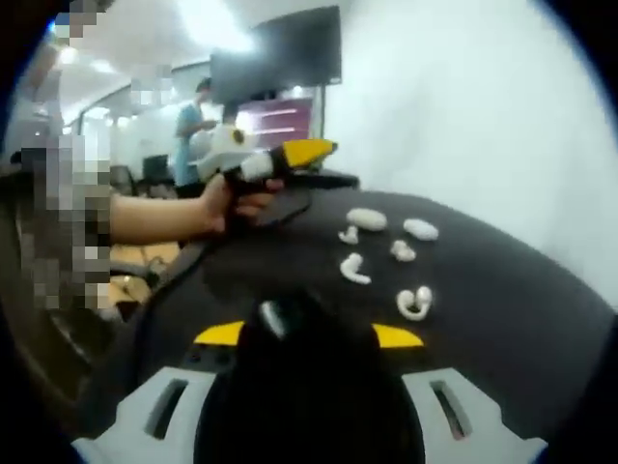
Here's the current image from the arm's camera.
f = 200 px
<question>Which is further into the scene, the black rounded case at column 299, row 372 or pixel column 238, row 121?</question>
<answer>pixel column 238, row 121</answer>
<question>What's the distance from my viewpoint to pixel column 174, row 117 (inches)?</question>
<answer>Roughly 80.9 in.</answer>
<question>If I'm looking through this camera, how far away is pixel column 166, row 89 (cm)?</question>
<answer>Roughly 184.3 cm.</answer>
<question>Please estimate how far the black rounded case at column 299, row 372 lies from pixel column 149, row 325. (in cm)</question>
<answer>Estimated: 11.4 cm.</answer>
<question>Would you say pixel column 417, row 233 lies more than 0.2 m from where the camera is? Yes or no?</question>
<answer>yes</answer>
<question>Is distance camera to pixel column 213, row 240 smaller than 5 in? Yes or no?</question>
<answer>no</answer>
